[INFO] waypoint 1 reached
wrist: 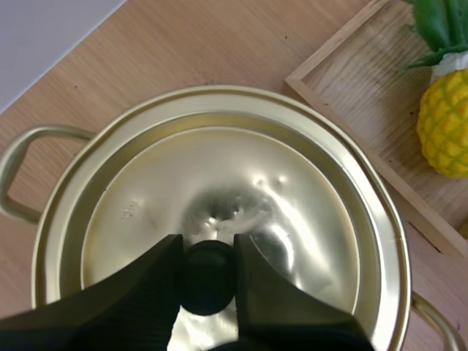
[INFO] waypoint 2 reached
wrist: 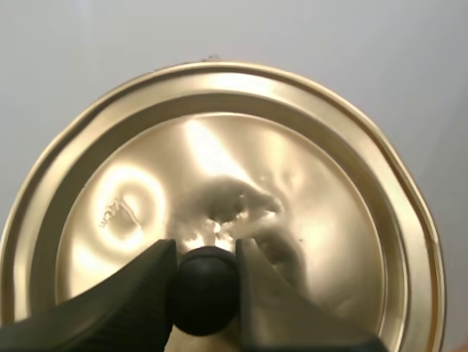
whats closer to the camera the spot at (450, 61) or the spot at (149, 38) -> Should be the spot at (149, 38).
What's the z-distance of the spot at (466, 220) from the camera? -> The depth is 21 inches.
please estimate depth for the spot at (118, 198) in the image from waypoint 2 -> Maybe 6 inches.
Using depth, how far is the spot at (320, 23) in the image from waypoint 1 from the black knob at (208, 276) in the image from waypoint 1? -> About 9 inches.
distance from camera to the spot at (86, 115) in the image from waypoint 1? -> Around 9 inches.
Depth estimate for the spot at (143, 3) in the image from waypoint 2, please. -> 14 inches.
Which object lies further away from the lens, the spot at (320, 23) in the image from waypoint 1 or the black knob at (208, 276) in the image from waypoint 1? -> The spot at (320, 23) in the image from waypoint 1 lies farther out.
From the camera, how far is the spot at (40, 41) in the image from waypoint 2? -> Looks like 14 inches.
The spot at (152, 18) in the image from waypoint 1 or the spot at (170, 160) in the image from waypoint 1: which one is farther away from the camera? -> The spot at (152, 18) in the image from waypoint 1, by depth.
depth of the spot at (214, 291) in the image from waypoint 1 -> Maybe 5 inches.
